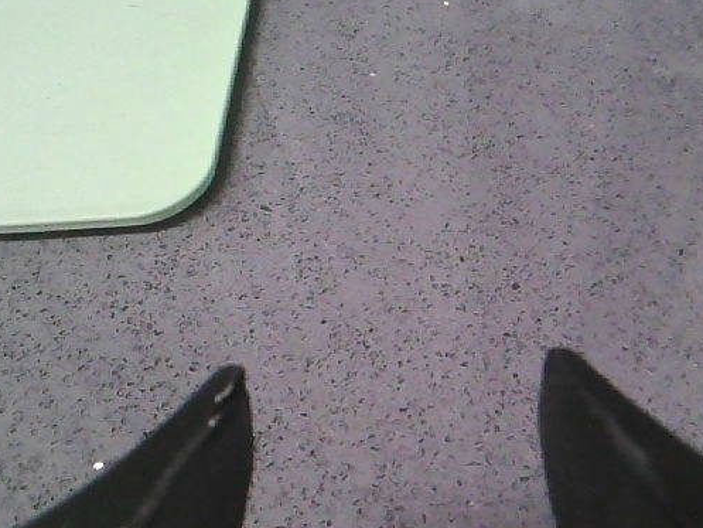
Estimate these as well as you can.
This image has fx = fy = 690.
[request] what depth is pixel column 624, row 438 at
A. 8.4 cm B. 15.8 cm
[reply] A.
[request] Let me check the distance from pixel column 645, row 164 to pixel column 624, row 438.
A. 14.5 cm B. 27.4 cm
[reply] B.
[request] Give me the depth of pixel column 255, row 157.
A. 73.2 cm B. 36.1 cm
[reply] B.
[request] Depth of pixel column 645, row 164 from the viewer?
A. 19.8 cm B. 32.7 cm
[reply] B.
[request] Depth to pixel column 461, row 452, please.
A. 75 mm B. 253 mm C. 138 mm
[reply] B.
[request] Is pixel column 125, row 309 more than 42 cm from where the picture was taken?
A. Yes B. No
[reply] B.
